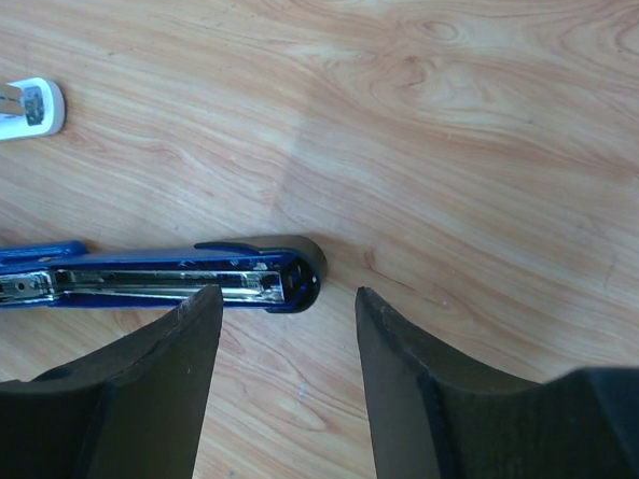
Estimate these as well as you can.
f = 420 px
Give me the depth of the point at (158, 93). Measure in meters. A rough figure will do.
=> 0.20
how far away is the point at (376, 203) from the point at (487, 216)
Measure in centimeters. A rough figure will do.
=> 4
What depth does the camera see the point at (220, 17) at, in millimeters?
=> 190
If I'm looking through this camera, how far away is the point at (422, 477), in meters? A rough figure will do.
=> 0.07
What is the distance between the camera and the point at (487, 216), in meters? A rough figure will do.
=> 0.16
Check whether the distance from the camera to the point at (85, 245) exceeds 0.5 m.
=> no
